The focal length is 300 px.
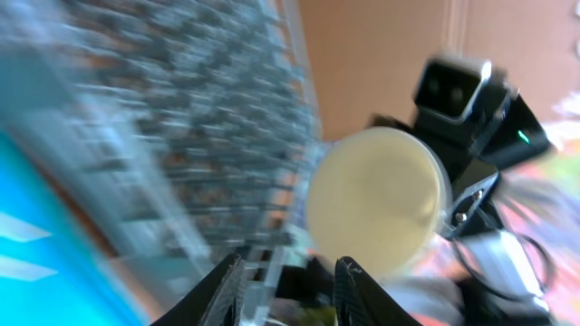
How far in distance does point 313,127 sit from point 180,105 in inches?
16.44

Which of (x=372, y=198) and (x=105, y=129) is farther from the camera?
(x=105, y=129)

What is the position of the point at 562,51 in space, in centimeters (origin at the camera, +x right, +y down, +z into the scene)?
(74.7, -31.2, 80.4)

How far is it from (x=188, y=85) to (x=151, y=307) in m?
0.28

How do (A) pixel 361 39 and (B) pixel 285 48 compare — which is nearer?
(B) pixel 285 48

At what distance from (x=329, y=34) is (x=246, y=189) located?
21.83 inches

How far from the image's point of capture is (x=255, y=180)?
1.725 ft

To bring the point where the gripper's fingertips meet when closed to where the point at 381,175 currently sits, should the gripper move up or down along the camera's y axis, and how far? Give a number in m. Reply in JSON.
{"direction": "up", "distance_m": 0.028}

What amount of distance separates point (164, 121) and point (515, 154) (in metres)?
0.37

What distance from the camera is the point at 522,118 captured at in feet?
0.85

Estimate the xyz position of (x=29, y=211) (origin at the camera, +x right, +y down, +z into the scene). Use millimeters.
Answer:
(-198, 36, 221)

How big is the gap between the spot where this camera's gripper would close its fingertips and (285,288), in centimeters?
45.8

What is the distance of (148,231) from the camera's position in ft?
0.84

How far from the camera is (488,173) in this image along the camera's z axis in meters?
0.20

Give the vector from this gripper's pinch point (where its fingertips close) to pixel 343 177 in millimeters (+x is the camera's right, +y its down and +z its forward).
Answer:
(30, -26, 72)

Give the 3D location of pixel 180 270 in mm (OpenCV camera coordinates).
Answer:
(-106, 102, 281)

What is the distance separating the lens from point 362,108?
0.93m

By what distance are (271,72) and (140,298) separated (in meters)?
0.47

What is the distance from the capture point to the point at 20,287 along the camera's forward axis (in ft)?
0.70

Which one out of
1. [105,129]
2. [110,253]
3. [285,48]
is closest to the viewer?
[105,129]

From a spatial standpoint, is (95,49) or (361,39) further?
(361,39)

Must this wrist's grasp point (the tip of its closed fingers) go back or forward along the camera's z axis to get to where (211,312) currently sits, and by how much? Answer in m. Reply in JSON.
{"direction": "back", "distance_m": 0.035}

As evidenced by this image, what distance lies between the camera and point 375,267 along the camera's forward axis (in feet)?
0.49

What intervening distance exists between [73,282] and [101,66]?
0.20 metres

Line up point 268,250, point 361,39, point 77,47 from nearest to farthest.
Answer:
1. point 77,47
2. point 268,250
3. point 361,39

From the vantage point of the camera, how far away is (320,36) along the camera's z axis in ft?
2.75

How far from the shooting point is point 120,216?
0.793 feet
